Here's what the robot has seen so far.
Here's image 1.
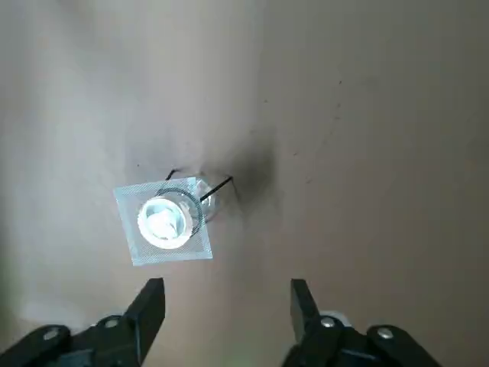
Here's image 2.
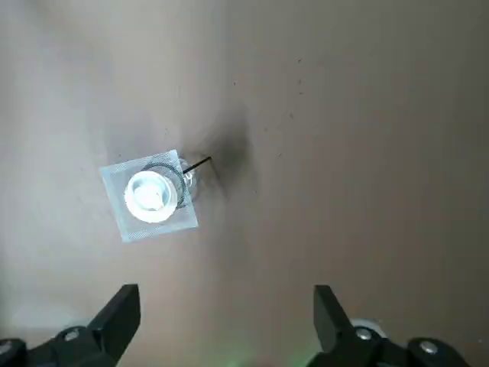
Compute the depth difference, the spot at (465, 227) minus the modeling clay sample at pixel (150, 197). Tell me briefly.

Roughly 11 cm farther from the camera.

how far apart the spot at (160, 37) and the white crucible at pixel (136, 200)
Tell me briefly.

Looks like 30 cm.

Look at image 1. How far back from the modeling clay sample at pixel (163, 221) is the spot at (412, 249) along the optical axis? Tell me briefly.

9 cm behind.

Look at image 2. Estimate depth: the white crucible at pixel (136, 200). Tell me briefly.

It's about 46 cm away.

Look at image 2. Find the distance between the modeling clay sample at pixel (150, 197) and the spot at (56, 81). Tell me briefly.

Roughly 32 cm in a straight line.

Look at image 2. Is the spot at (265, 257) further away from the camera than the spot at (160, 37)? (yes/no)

Yes

